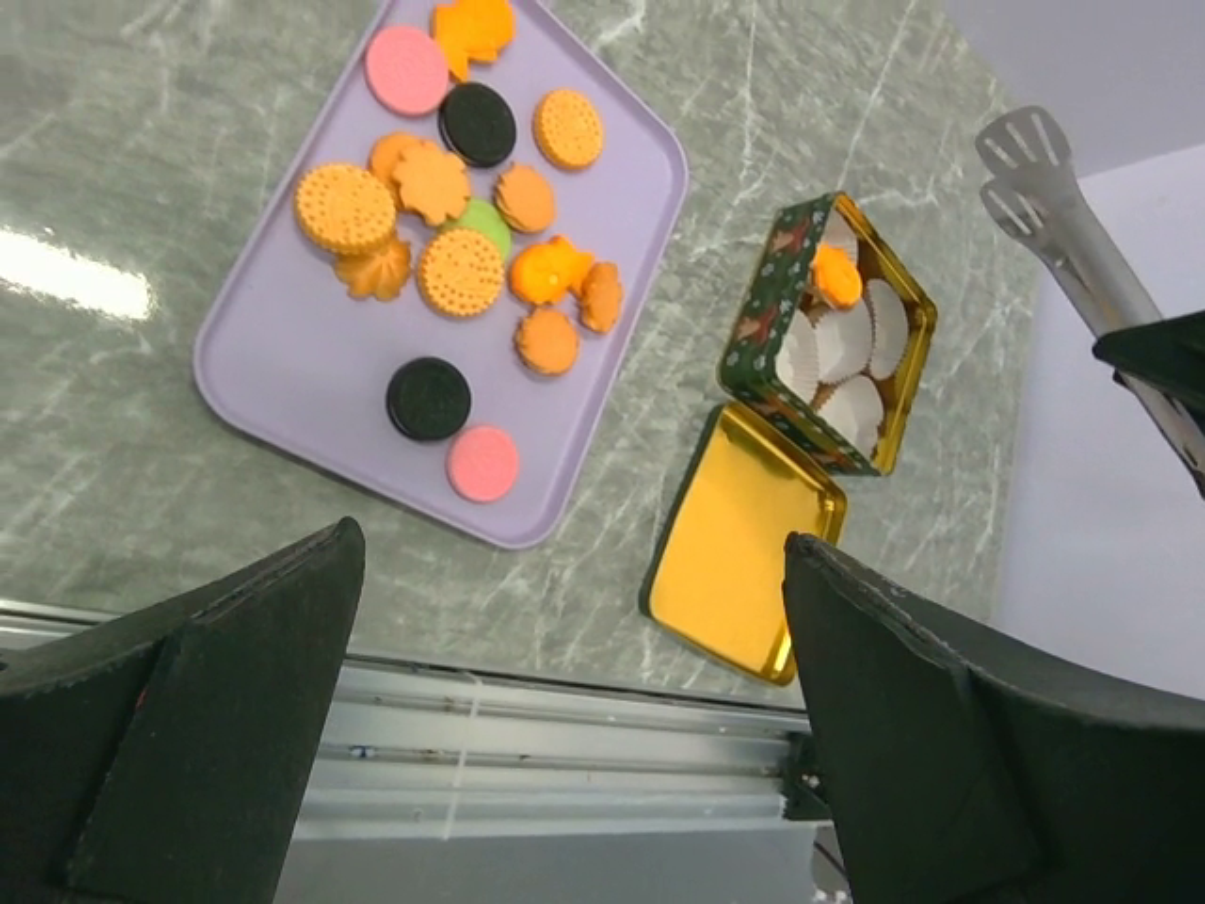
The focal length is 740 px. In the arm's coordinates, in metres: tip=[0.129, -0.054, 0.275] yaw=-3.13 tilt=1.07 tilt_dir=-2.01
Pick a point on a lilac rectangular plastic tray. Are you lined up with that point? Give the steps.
Lilac rectangular plastic tray: pixel (294, 362)
Going straight down, the gripper lands at: (255, 501)
Error right in the picture ≈ 0.016 m
Error up in the picture ≈ 0.070 m
Picture right, in the arm's axes = (cos(yaw), sin(yaw)) = (cos(-3.13), sin(-3.13)) = (-1.000, -0.012)
Picture up, in the arm's axes = (-sin(yaw), cos(yaw)) = (0.012, -1.000)
Move = error right · picture right + error up · picture up = 0.016 · (-1.000, -0.012) + 0.070 · (0.012, -1.000) = (-0.015, -0.070) m
Target = tip + move = (0.129, -0.054) + (-0.015, -0.070) = (0.114, -0.124) m
Distance to move = √((-0.015)² + (-0.070)²) = 0.072 m
Lined up (within 0.02 m)? 0.072 ≥ 0.02, so no
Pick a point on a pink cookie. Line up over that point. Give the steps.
Pink cookie: pixel (403, 61)
Going straight down, the gripper lands at: (255, 501)
Error right in the picture ≈ 0.065 m
Error up in the picture ≈ 0.236 m
Picture right, in the arm's axes = (cos(yaw), sin(yaw)) = (cos(-3.13), sin(-3.13)) = (-1.000, -0.012)
Picture up, in the arm's axes = (-sin(yaw), cos(yaw)) = (0.012, -1.000)
Move = error right · picture right + error up · picture up = 0.065 · (-1.000, -0.012) + 0.236 · (0.012, -1.000) = (-0.062, -0.237) m
Target = tip + move = (0.129, -0.054) + (-0.062, -0.237) = (0.067, -0.291) m
Distance to move = √((-0.062)² + (-0.237)²) = 0.245 m
Lined up already (within 0.02 m)? 0.245 ≥ 0.02, so no
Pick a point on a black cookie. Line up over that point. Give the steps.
Black cookie: pixel (475, 113)
Going straight down, the gripper lands at: (255, 501)
Error right in the picture ≈ 0.106 m
Error up in the picture ≈ 0.218 m
Picture right, in the arm's axes = (cos(yaw), sin(yaw)) = (cos(-3.13), sin(-3.13)) = (-1.000, -0.012)
Picture up, in the arm's axes = (-sin(yaw), cos(yaw)) = (0.012, -1.000)
Move = error right · picture right + error up · picture up = 0.106 · (-1.000, -0.012) + 0.218 · (0.012, -1.000) = (-0.103, -0.219) m
Target = tip + move = (0.129, -0.054) + (-0.103, -0.219) = (0.026, -0.273) m
Distance to move = √((-0.103)² + (-0.219)²) = 0.242 m
Lined up already (within 0.02 m)? 0.242 ≥ 0.02, so no
